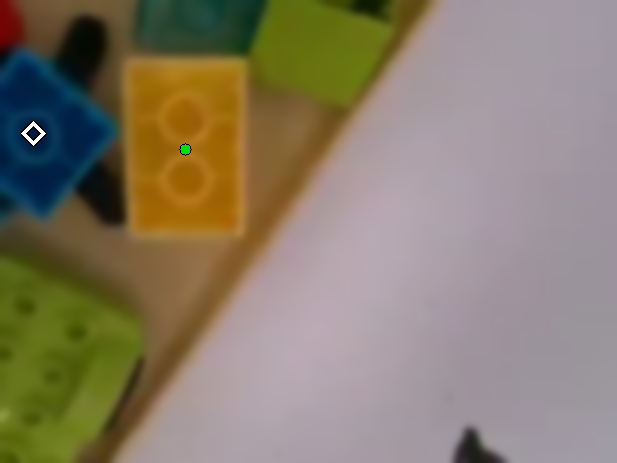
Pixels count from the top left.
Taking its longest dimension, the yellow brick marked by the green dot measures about 5 centimetres.
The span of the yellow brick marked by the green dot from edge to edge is 3 centimetres.
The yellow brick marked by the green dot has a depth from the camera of 18 centimetres.
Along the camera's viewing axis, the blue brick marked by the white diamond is 17 centimetres out.
